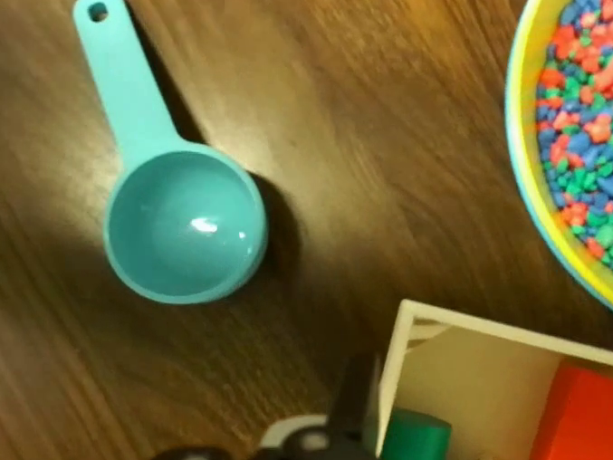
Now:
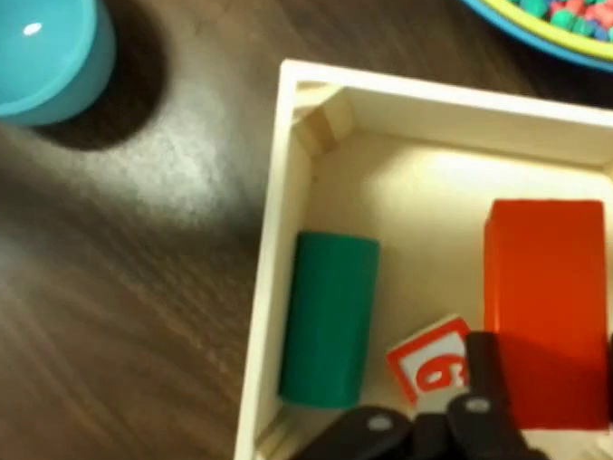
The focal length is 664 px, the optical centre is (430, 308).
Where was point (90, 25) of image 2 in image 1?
[261, 230]
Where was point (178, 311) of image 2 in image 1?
hidden
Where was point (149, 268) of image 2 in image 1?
[259, 419]
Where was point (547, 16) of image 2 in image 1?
out of view
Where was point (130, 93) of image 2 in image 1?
[267, 270]
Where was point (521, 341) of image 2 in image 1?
out of view
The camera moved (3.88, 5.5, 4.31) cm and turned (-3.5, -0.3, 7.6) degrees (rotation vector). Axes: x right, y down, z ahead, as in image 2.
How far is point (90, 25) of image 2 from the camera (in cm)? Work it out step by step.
Same point in image 1: (261, 230)
Lens distortion: small
Without the rotation = (261, 230) rotated by (3.5, 0.3, -7.6) degrees = (252, 212)
Parallax in y = 212 - 25 = 187 px
Pixels from centre = 212 - 308 = -96 px
Depth = (focal length * move down - pixels from centre * move ahead) / parallax = (664 * 5.5 - (-96) * 4.31) / 187 = (3652 - (-413.76)) / 187 = 4065.76 / 187 = 21.7 cm
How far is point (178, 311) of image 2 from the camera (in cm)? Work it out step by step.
Same point in image 1: hidden, so can't triangulate
Depth ≈ 25.2 cm
